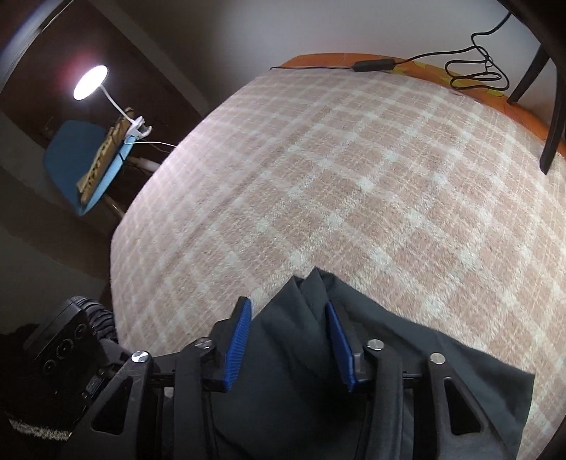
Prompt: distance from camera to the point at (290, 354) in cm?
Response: 13 cm

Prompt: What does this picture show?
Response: A robot gripper with blue fingertips is over a dark grey cloth on a surface covered in pale plaid fabric, with a lit lamp in the background and a black cable near the far edge.

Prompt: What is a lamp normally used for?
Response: Giving light

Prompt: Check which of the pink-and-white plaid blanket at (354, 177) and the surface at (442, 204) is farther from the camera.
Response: The pink-and-white plaid blanket at (354, 177)

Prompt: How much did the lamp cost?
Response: Can't tell from the photo

